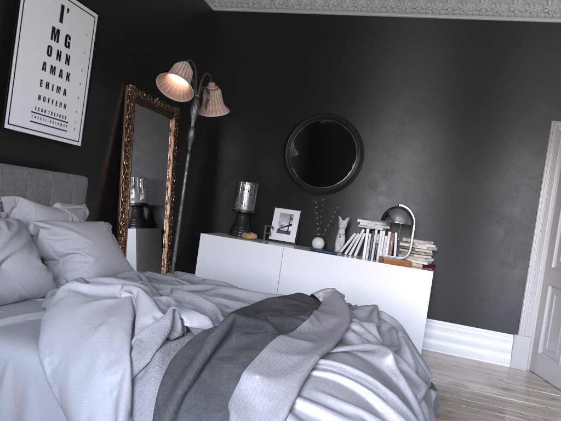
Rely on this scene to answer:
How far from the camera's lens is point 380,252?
499cm

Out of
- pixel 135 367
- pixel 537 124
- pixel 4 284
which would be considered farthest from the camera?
pixel 537 124

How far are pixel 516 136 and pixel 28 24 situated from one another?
177 inches

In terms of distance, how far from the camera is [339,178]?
17.8 ft

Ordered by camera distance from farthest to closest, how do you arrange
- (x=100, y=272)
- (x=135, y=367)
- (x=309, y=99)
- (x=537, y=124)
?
1. (x=309, y=99)
2. (x=537, y=124)
3. (x=100, y=272)
4. (x=135, y=367)

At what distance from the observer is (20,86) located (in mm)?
3233

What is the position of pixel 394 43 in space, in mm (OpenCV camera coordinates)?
(1247, -1937, 5328)

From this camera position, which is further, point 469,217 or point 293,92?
point 293,92

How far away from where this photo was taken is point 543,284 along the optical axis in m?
4.90

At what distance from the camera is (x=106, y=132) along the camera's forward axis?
167 inches

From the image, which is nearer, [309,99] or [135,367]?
[135,367]

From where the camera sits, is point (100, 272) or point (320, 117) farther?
point (320, 117)

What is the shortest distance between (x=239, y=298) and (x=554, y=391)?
3204mm

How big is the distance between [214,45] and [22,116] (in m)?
3.11

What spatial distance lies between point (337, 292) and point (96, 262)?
1551 mm

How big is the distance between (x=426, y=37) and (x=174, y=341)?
4.53m

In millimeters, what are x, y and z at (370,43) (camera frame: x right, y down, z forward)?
(995, -1967, 5395)

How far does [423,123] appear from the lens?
5.24m

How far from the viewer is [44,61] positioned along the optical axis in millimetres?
3397

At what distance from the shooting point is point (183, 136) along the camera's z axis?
5.62 metres

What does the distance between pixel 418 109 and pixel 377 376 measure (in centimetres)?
383

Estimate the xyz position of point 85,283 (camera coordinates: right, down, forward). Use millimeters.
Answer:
(-933, 301, 2327)

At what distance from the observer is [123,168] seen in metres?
4.42
